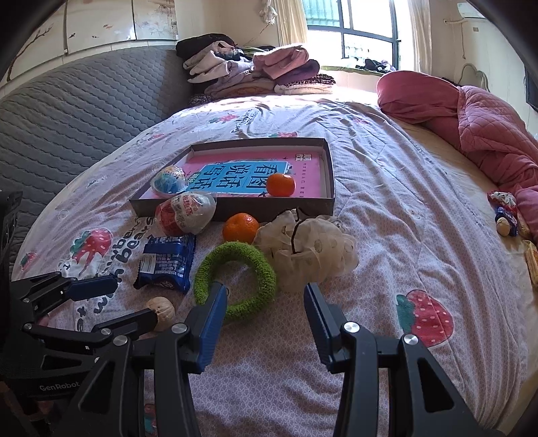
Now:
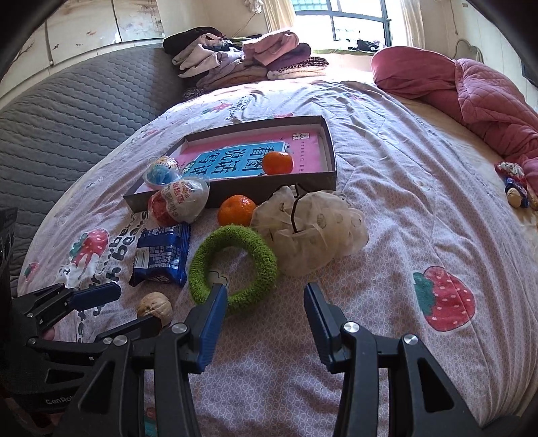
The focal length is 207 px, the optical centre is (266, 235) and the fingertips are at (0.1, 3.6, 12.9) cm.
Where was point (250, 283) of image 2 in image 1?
[250, 296]
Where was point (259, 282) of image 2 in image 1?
[260, 295]
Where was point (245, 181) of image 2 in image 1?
[250, 200]
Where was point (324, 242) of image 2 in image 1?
[319, 264]
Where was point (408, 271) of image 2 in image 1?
[391, 293]
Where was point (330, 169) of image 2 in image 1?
[329, 195]
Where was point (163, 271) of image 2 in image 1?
[169, 277]
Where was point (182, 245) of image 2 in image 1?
[188, 255]
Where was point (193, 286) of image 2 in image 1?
[198, 294]
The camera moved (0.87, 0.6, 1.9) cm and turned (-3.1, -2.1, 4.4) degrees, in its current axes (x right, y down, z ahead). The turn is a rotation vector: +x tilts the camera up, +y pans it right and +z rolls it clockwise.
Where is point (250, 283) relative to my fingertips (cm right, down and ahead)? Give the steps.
Match in image 1: (250, 296)
Lens distortion: small
Corrected for the turn = (250, 296) rotated by (3.1, 2.1, -4.4) degrees = (262, 285)
Parallax in x = 262 − 250 = 12 px
Pixels from centre = 262 − 266 = -4 px
Depth = (focal length × move right − pixels from centre × move ahead) / parallax = (207 × 0.87 − (-4) × 1.9) / 12 = (180.09 − (-7.6)) / 12 = 187.69 / 12 = 15.6 cm
Right of the camera = (x − centre x) × depth / focal length = (250 − 266) × 15.6 / 207 = -1.2 cm
Down from the camera = (y − centre y) × depth / focal length = (283 − 235) × 15.6 / 207 = 3.6 cm
From the fingertips = (right, down, depth) − fingertips = (-1.2, 3.6, 15.6) − (0.1, 3.6, 12.9) = (-1.3, 0.0, 2.7) cm
Between the fingers? no
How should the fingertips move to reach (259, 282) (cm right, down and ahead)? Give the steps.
Match in image 1: (260, 295)
Lens distortion: small
Corrected for the turn = (260, 295) rotated by (3.1, 2.1, -4.4) degrees = (272, 283)
Parallax in x = 272 − 259 = 13 px
Pixels from centre = 272 − 266 = 6 px
Depth = (focal length × move right − pixels from centre × move ahead) / parallax = (207 × 0.87 − 6 × 1.9) / 13 = (180.09 − 11.4) / 13 = 168.69 / 13 = 13.0 cm
Right of the camera = (x − centre x) × depth / focal length = (259 − 266) × 13.0 / 207 = -0.4 cm
Down from the camera = (y − centre y) × depth / focal length = (282 − 235) × 13.0 / 207 = 3.0 cm
From the fingertips = (right, down, depth) − fingertips = (-0.4, 3.0, 13.0) − (0.1, 3.6, 12.9) = (-0.5, -0.6, 0.1) cm
Between the fingers? yes
